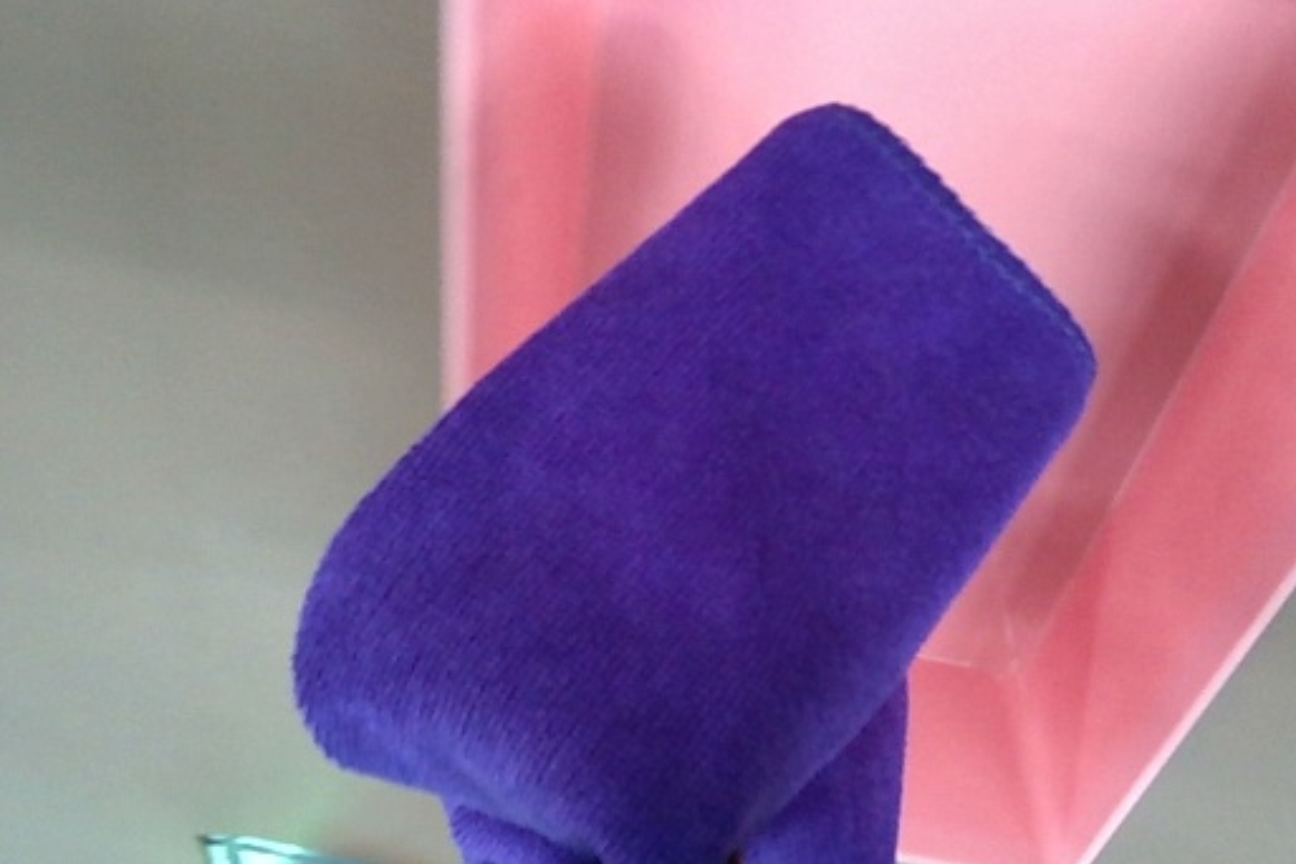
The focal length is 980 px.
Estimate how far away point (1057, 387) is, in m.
0.16
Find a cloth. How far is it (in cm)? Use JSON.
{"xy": [632, 605], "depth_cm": 13.8}
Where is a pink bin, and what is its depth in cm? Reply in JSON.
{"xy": [1256, 125], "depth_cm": 29.3}
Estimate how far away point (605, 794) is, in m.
0.13
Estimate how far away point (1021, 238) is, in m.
0.32
